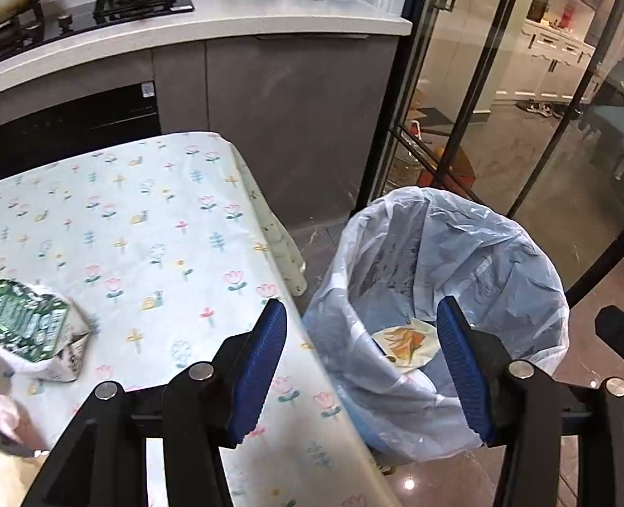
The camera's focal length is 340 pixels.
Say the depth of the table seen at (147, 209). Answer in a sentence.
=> The range from the camera to the table seen at (147, 209) is 319 millimetres.
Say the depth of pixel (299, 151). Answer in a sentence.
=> The range from the camera to pixel (299, 151) is 952 millimetres.
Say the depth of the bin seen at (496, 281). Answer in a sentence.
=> The range from the camera to the bin seen at (496, 281) is 384 millimetres.
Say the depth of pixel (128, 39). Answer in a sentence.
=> The range from the camera to pixel (128, 39) is 512 millimetres.
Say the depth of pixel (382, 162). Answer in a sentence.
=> The range from the camera to pixel (382, 162) is 1114 millimetres.
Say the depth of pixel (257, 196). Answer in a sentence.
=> The range from the camera to pixel (257, 196) is 505 millimetres.
